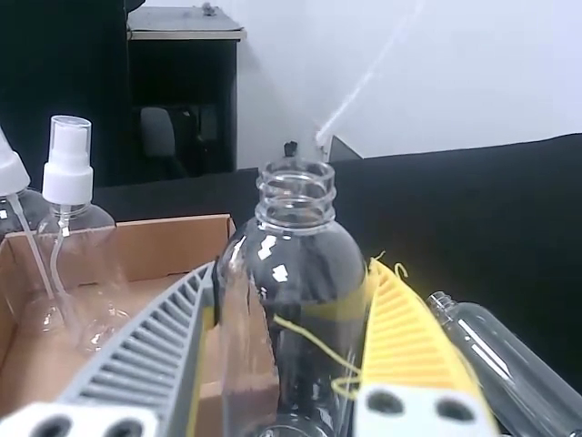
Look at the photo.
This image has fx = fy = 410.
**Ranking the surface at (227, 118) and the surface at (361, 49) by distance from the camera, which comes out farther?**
surface at (227, 118)

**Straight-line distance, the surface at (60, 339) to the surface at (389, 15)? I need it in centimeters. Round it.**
92

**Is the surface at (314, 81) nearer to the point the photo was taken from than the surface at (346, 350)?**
no

